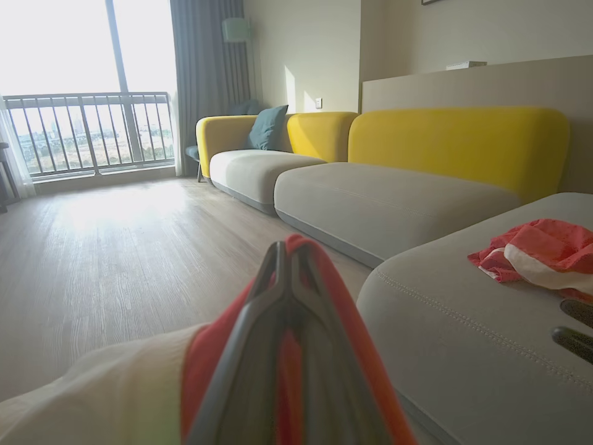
Q1. In terms of distance from the camera, does pixel 453,308 exceed pixel 270,202?
A1. no

Q2. In terms of distance from the camera, does pixel 431,125 exceed pixel 78,93?
A2. no

Q3. Pixel 49,39 is how far from the camera?
A3. I'd estimate 2.72 m.

Q4. Estimate the distance that separates pixel 78,93 and pixel 129,90.
A4. Around 0.48 m, point to point.

Q5. camera to pixel 129,90 distance pls
A5. It's 3.20 m away.

Q6. Pixel 270,202 to pixel 453,308, how far?
A6. It's about 1.52 m.

